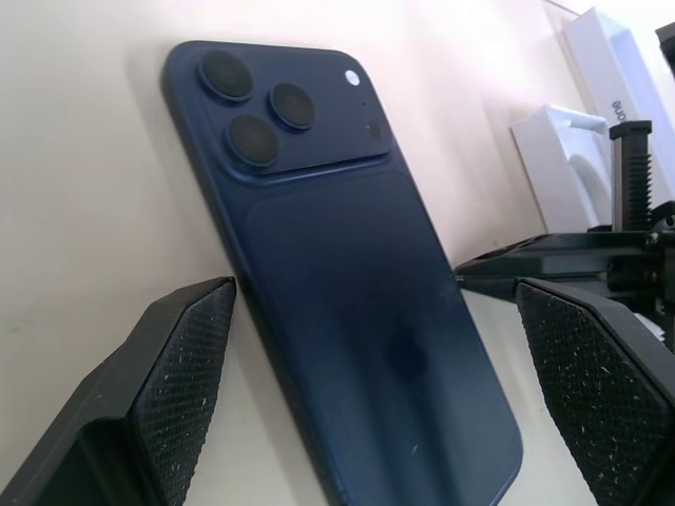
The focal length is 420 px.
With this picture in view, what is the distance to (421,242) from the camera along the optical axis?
14.4 cm

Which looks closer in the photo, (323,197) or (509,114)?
(323,197)

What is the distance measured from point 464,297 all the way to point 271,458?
0.099 metres

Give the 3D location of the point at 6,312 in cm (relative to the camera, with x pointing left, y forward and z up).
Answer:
(6.4, 7.9, -1.1)

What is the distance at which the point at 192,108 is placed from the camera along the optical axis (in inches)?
4.10

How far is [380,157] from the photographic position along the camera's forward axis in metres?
0.142

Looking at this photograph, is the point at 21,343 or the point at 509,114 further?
the point at 509,114

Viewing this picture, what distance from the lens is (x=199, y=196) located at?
0.107 metres

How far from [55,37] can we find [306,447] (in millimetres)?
117

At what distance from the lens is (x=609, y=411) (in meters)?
0.066

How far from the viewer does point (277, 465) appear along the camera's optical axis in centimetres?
9.8

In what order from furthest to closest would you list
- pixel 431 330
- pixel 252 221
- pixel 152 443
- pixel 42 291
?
pixel 431 330 → pixel 252 221 → pixel 42 291 → pixel 152 443

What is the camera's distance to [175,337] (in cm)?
6.9

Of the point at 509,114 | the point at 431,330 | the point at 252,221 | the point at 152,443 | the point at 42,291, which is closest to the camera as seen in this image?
the point at 152,443

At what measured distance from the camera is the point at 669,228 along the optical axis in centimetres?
15.6

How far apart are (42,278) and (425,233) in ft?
0.367

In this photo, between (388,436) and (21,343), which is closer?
(21,343)

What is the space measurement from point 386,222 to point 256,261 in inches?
1.98

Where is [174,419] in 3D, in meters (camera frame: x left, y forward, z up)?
(0.027, 0.067, -0.027)

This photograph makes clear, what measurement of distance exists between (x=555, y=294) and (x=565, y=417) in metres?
0.024

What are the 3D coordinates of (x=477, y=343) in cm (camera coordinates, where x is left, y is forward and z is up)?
(-5.0, 14.9, -3.2)

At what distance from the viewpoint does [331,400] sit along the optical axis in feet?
0.334

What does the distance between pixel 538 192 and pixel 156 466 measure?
0.766 feet
